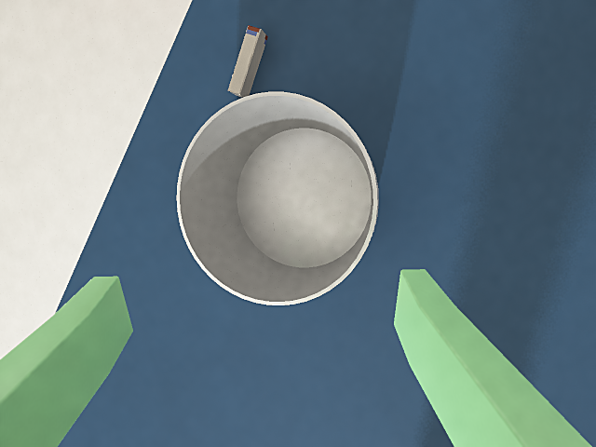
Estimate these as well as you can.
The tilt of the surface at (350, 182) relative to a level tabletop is 0 deg.
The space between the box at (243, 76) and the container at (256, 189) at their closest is 3.4 cm.
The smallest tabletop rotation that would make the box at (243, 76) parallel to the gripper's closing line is 68 deg.
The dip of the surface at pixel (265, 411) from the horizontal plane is 0 deg.
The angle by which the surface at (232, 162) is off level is 81 deg.
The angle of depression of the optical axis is 73 deg.
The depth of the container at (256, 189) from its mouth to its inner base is 7.1 cm.
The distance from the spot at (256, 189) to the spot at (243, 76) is 8.9 cm.
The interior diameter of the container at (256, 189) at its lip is 12.6 cm.
